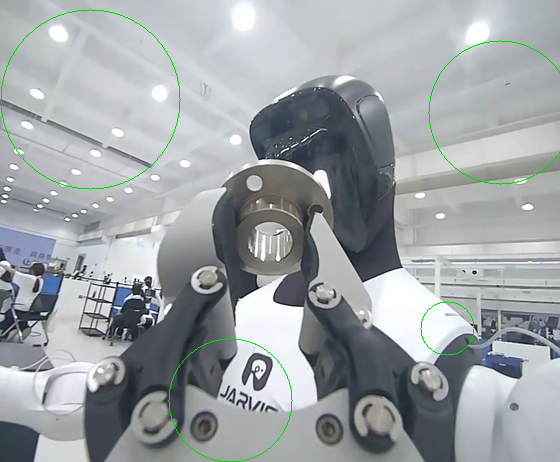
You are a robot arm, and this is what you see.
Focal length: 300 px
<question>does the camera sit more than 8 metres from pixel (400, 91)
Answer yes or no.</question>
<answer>no</answer>
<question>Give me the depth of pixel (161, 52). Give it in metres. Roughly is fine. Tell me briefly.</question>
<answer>Roughly 4.4 metres.</answer>
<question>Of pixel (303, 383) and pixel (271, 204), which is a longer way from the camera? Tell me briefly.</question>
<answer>That would be pixel (303, 383).</answer>
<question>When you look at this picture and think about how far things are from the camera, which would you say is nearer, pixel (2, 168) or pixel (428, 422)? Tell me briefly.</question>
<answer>pixel (428, 422)</answer>
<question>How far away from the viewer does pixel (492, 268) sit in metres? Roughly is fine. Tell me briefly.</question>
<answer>It's about 7.1 metres away.</answer>
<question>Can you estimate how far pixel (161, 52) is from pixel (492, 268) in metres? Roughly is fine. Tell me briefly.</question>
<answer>About 8.3 metres.</answer>
